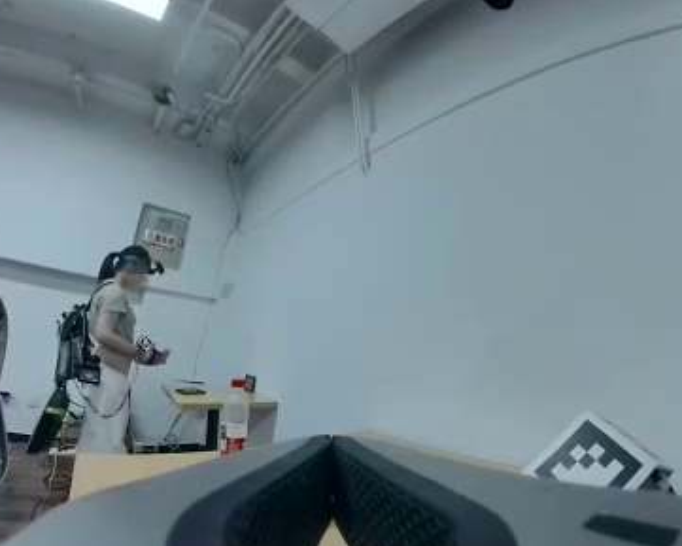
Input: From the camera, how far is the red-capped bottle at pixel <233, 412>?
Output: about 0.60 metres
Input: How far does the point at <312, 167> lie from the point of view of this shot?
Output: about 2.01 metres
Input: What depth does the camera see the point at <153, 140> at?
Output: about 2.42 metres
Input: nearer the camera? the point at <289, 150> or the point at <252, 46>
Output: the point at <252, 46>
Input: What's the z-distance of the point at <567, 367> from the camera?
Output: about 0.68 metres
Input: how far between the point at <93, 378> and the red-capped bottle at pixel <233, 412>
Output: about 1.12 metres
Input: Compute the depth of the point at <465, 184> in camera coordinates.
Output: about 1.09 metres
